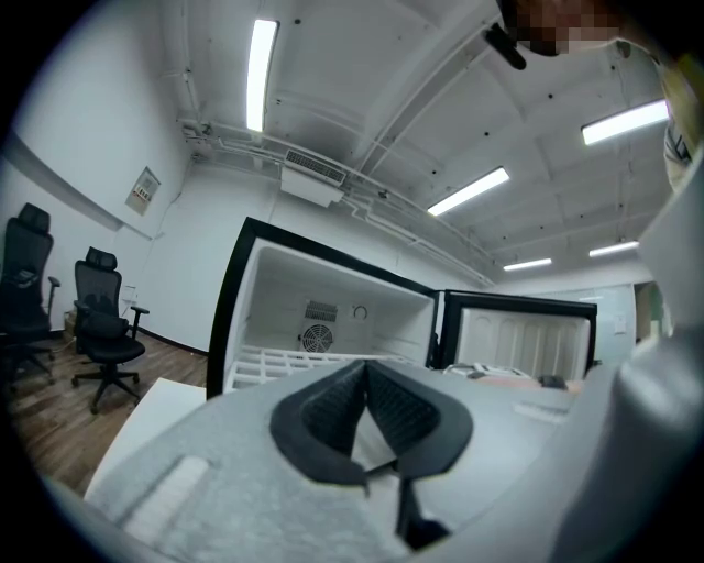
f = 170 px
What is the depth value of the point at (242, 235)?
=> Close to 18.5 cm.
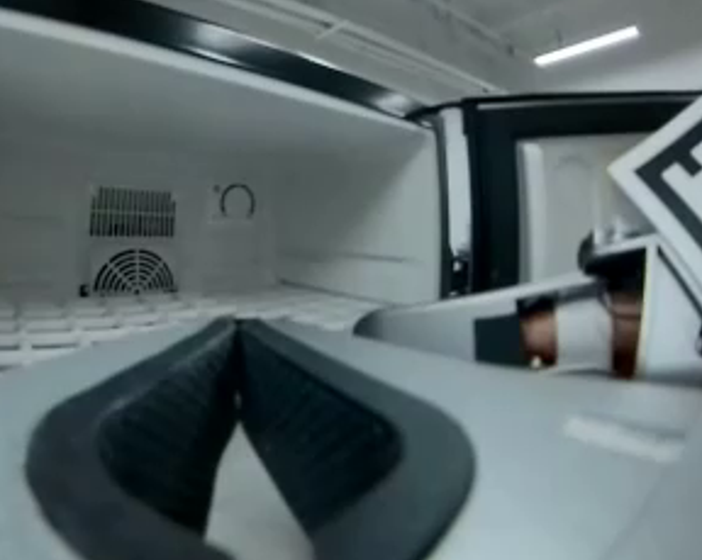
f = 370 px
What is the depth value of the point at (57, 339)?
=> Close to 18.9 cm.
